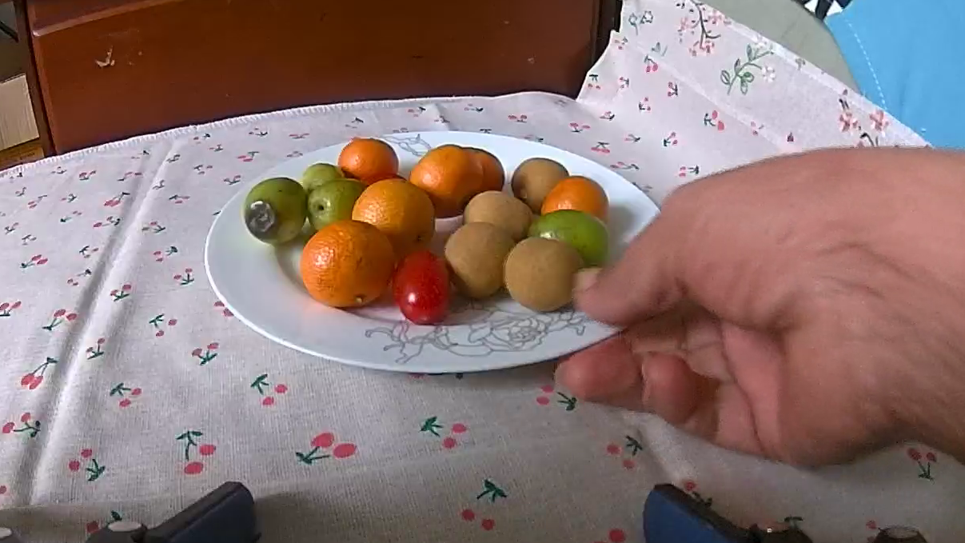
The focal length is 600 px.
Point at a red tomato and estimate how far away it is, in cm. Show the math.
Location: (421, 285)
Endpoints: (392, 287), (451, 287)
Size in pixels = 451 - 392 = 59 px
Real size ≈ 2.0 cm
Depth = focal length · real size / size in pixels = 600 · 2.0 / 59 = 20.3 cm
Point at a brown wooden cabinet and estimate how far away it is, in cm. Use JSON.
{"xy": [313, 21], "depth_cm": 36.2}
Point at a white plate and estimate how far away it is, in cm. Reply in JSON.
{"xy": [265, 301], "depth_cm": 21.0}
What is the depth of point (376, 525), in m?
0.15
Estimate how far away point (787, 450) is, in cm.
14.0
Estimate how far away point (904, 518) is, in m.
0.14
